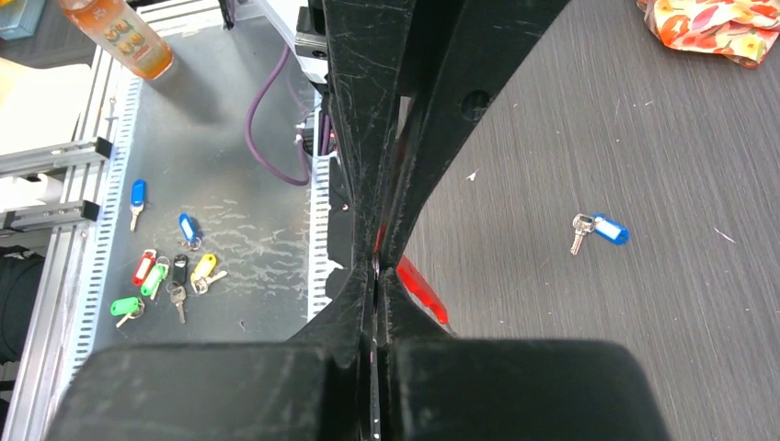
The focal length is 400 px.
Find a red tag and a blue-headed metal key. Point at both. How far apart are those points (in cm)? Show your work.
Red tag: at (147, 259), depth ~ 59.2 cm
Blue-headed metal key: at (139, 186), depth ~ 63.9 cm
Gap across the image ~ 12.2 cm
Depth gap = 63.9 - 59.2 = 4.7 cm
Straight-line distance = sqrt(gap across the image**2 + depth gap**2) = sqrt(12.2**2 + 4.7**2) = 13.1 cm
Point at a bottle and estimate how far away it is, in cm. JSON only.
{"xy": [107, 20], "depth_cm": 59.0}
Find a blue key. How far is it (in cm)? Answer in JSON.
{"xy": [610, 230], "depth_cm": 47.0}
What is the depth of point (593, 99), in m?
0.528
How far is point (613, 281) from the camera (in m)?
0.458
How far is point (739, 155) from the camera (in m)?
0.469
